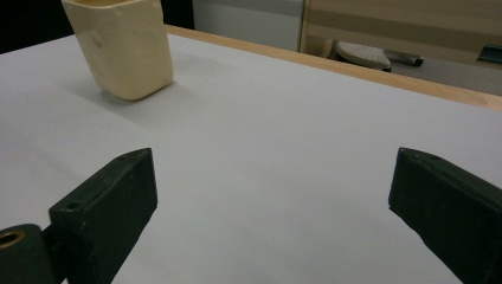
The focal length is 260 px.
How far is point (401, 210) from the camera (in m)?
0.09
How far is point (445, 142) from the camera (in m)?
0.26
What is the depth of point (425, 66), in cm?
181.9
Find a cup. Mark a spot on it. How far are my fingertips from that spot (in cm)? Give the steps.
Where the fingertips would meet: pixel (270, 156), depth: about 11.2 cm
Cup: pixel (121, 47), depth: about 27.3 cm
Forward = object depth - fingertip depth = 27.3 - 11.2 = 16.1 cm
Right of the fingertips: about -14.7 cm
Down from the fingertips: about -10.7 cm
Straight-line distance = sqrt(forward^2 + right^2 + down^2) = sqrt(16.1^2 + (-14.7)^2 + (-10.7)^2) = 24.3 cm
